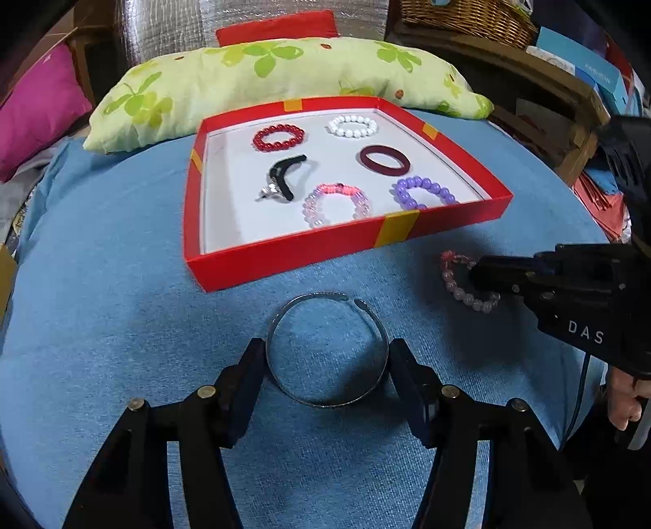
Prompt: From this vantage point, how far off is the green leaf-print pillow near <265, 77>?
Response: 0.264 meters

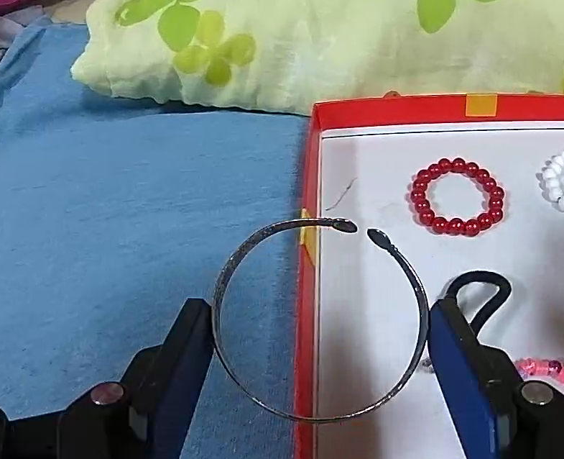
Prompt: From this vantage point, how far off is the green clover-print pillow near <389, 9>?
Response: 0.293 meters

